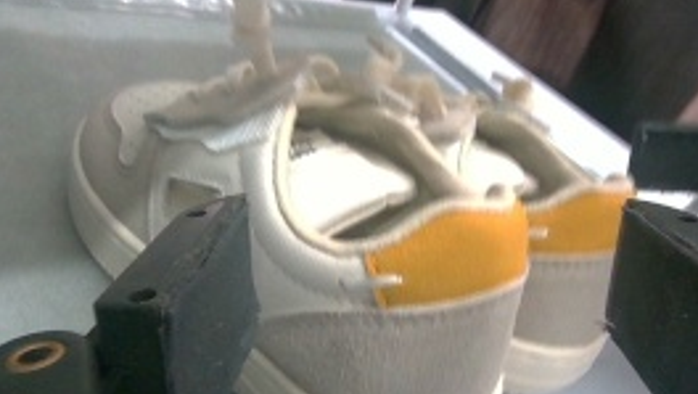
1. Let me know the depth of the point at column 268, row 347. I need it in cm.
around 13.1 centimeters
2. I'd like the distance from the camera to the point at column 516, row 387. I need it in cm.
around 16.6 centimeters
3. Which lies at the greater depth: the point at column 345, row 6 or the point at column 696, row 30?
the point at column 696, row 30
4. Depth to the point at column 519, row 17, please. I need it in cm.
around 145.1 centimeters
